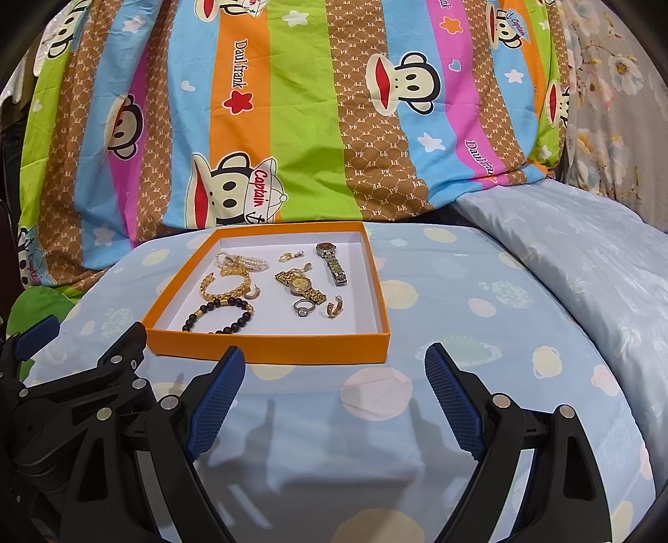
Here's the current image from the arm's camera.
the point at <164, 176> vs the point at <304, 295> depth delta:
22.2 centimeters
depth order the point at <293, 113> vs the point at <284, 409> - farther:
the point at <293, 113>
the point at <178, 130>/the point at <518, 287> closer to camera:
the point at <518, 287>
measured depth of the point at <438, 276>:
27.6 centimeters
